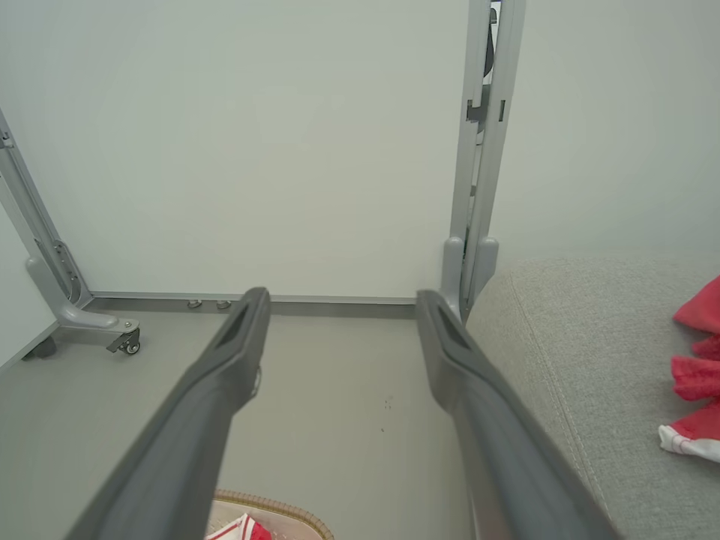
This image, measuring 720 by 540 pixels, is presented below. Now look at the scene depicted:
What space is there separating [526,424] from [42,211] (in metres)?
1.106

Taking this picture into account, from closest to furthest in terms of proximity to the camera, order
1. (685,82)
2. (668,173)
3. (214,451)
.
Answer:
(214,451) < (685,82) < (668,173)

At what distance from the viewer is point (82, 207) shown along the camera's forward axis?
2.670ft

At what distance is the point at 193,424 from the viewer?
6.7 centimetres

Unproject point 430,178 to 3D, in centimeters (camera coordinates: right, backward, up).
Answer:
(13.7, -73.3, 17.8)

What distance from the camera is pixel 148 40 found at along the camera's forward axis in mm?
627

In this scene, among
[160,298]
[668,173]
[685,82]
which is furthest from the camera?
[160,298]

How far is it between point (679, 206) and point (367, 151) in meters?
0.595

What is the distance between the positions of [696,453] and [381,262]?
2.068 ft

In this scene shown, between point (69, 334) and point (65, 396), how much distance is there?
8.24 inches

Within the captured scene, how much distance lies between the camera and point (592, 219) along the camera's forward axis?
2.454 feet

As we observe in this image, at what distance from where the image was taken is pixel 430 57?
62.7 centimetres

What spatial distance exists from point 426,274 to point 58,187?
87.5 cm

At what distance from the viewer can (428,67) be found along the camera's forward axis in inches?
24.97

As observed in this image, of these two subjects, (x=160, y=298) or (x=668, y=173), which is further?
(x=160, y=298)

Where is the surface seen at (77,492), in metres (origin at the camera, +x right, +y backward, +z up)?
(-0.482, -0.577, -0.382)

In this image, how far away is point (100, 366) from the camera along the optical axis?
822mm

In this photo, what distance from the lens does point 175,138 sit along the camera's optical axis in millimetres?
718

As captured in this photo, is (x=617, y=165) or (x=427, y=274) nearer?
(x=617, y=165)

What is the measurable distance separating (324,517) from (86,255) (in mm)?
841

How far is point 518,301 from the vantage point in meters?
0.456

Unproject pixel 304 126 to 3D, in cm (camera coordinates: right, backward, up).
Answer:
(-10.5, -69.5, 27.4)
